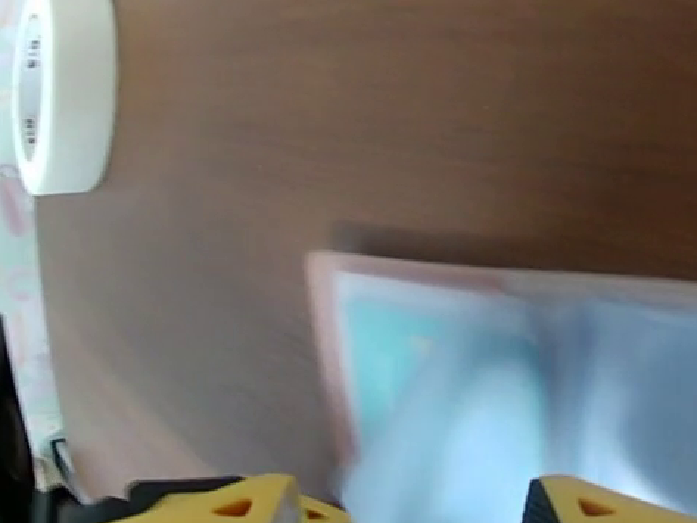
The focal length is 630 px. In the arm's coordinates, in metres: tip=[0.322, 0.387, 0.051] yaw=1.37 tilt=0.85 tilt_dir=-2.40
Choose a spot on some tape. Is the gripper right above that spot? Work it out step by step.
Tape: at (67, 46)
Spot straight below the gripper: (569, 413)
Error right in the image: about -0.230 m
Error up in the image: about 0.106 m
Image right, in the arm's axes = (cos(yaw), sin(yaw)) = (cos(1.37), sin(1.37)) = (0.199, 0.980)
Image up, in the arm's axes = (-sin(yaw), cos(yaw)) = (-0.980, 0.199)
Move = error right * image right + error up * image up = -0.230 * (0.199, 0.980) + 0.106 * (-0.980, 0.199) = (-0.150, -0.204) m
Target = tip + move = (0.322, 0.387) + (-0.150, -0.204) = (0.172, 0.183) m
Distance to move = sqrt((-0.150)^2 + (-0.204)^2) = 0.253 m
Lined up (within 0.02 m)? 0.253 >= 0.02, so no
